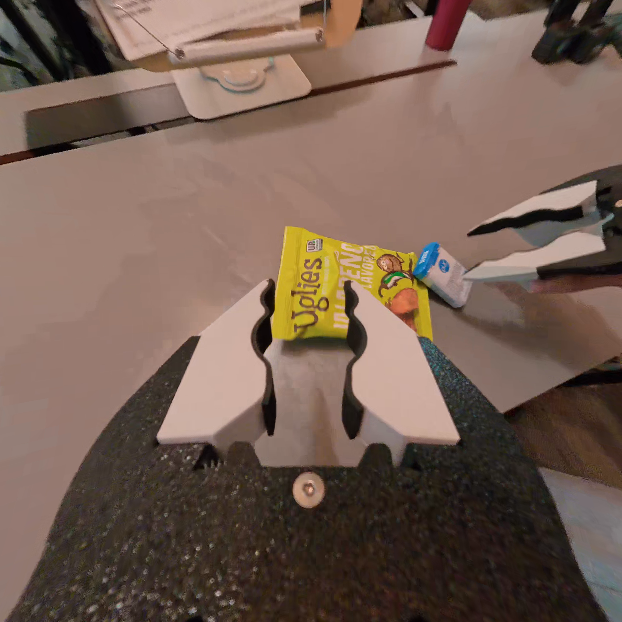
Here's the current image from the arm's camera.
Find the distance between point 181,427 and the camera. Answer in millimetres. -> Maybe 65 millimetres.
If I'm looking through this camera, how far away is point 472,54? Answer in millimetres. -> Somewhere near 548 millimetres.
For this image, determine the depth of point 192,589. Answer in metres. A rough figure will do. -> 0.04 metres or so.
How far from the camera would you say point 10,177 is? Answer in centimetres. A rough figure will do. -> Point 10,177 sits about 38 centimetres away.
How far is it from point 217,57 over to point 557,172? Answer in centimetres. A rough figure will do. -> Roughly 55 centimetres in a straight line.
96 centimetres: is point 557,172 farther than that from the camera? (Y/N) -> N
